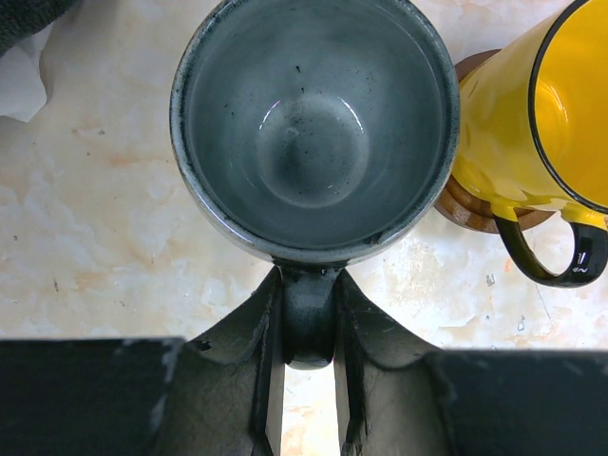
Input: How far off is the point at <582, 137> from whoever took this picture? No need to be exact. Spell it out.
Output: Two hundred three millimetres.
Input: Please determine whether the point at <109, 78> is closer to the camera than the point at <530, 131>.
Output: No.
Input: Looking at this photo, what's the depth of the point at <237, 281>? No need to be exact. Spell it out.
Output: Two hundred twenty-two millimetres.
Input: What is the depth value of the point at <44, 107>? No need to be exact. Spell it out.
Output: Two hundred three millimetres.
Input: Is the point at <66, 351> more remote from the camera than the point at <295, 205>?
Output: No.
Input: Distance of the point at <109, 78> relative to the point at <237, 281>? No need to be exact. Spell it out.
Output: One hundred thirty-five millimetres.
Input: Find the real distance, not the image one, between the point at <44, 107> and the point at <582, 137>. No need to be exact. Spell it out.
Output: Two hundred ninety-eight millimetres.
Input: Please determine how far apart the point at <530, 131> and the point at <295, 205> are. No need to be exact. Spell it out.
Output: Ninety-one millimetres.
